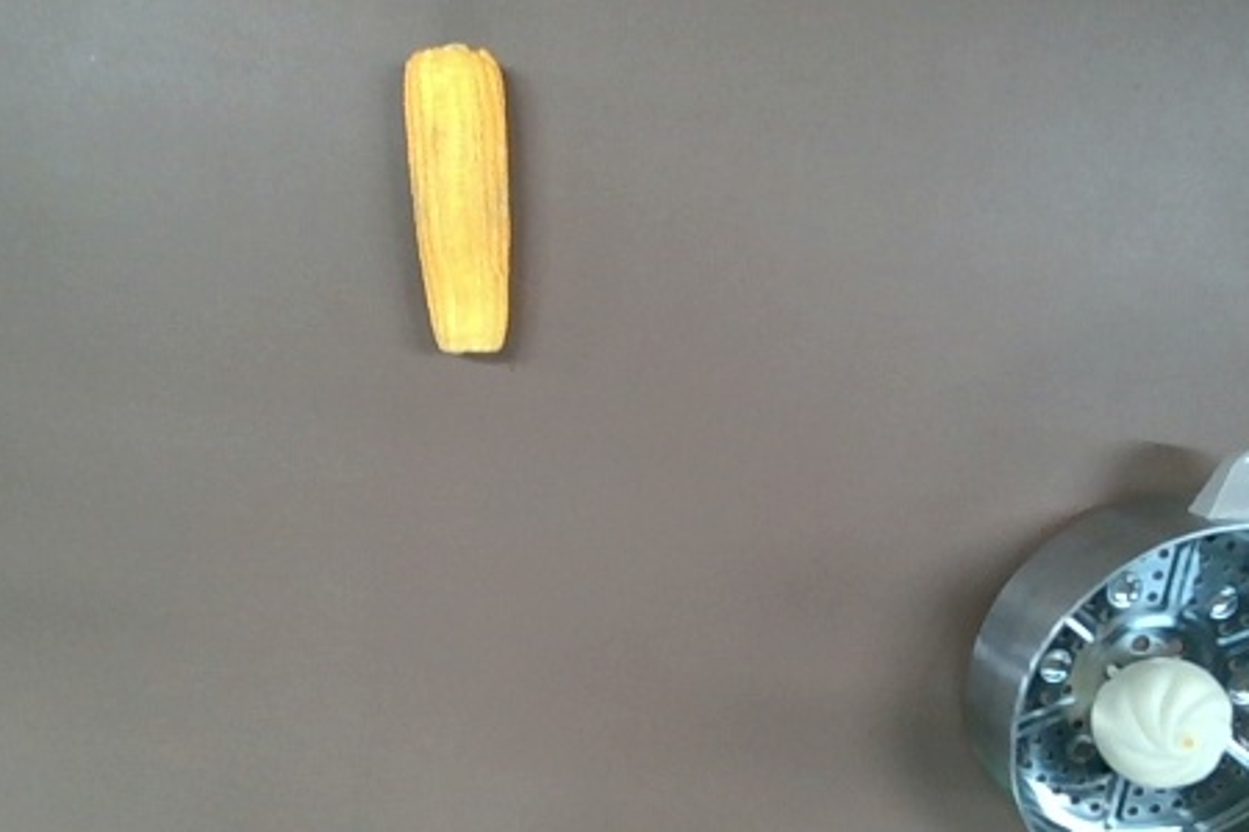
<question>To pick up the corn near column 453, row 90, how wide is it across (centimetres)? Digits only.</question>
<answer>4.7</answer>
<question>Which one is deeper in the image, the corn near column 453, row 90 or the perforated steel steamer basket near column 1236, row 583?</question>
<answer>perforated steel steamer basket</answer>
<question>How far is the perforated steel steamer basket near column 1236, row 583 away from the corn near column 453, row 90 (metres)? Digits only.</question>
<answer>0.533</answer>
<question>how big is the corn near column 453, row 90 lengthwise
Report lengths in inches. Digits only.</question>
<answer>5.9</answer>
